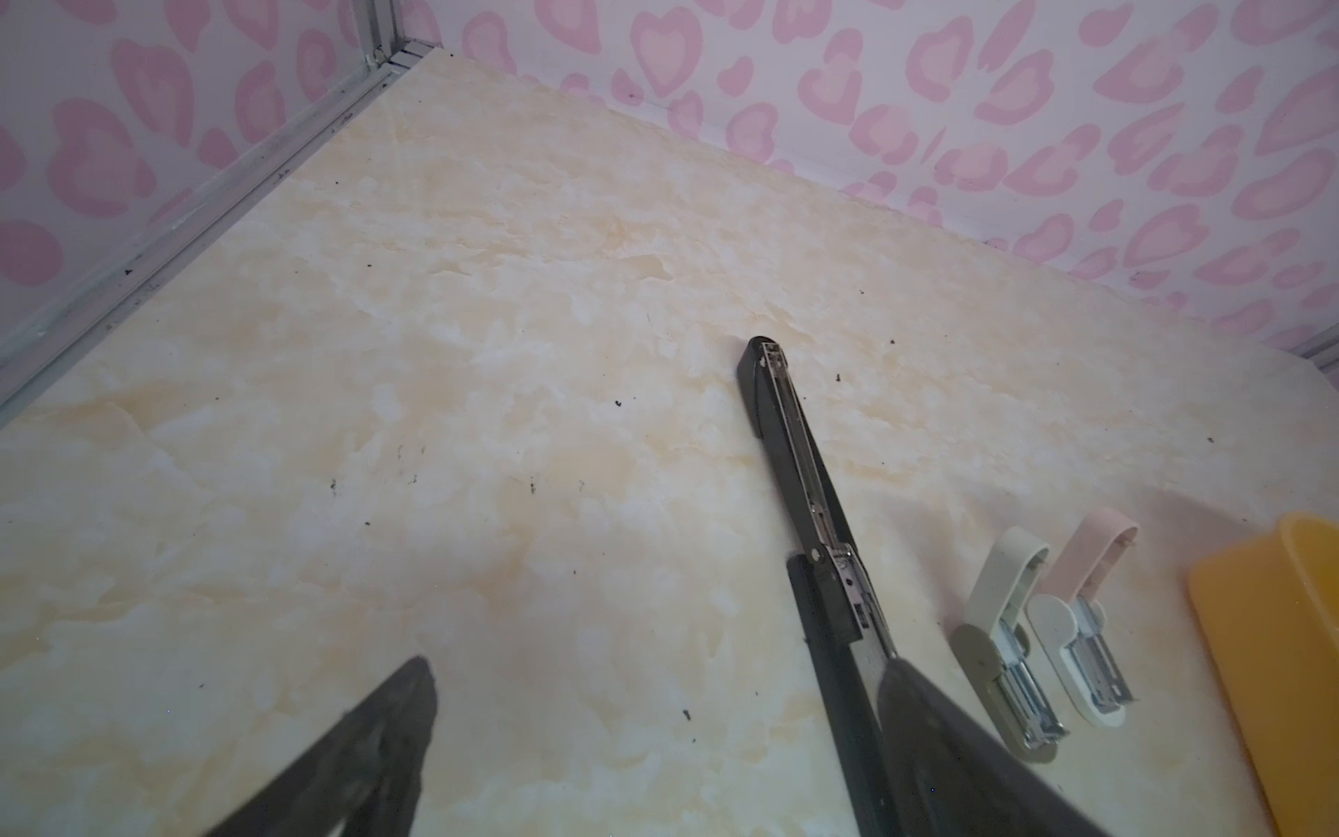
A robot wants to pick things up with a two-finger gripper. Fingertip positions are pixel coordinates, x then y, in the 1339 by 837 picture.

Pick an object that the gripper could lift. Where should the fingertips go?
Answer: [[974, 518], [1045, 641]]

